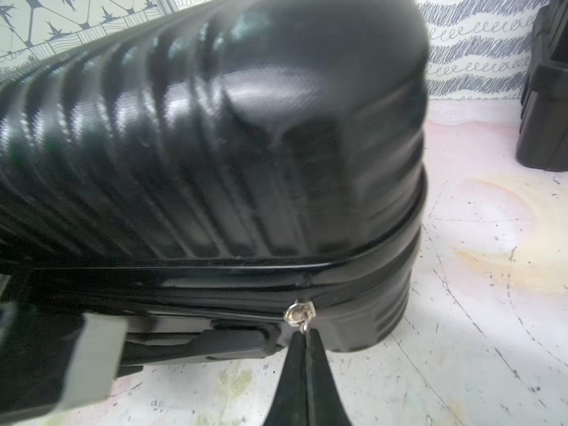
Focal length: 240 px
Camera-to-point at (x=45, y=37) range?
52.5 centimetres
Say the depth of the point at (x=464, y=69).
38.3 centimetres
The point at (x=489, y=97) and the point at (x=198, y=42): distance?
51.8 centimetres
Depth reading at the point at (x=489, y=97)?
38.6 centimetres
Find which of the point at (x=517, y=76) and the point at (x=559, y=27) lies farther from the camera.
the point at (x=517, y=76)
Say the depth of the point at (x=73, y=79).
8.0 centimetres
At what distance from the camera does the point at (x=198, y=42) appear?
6.5 centimetres
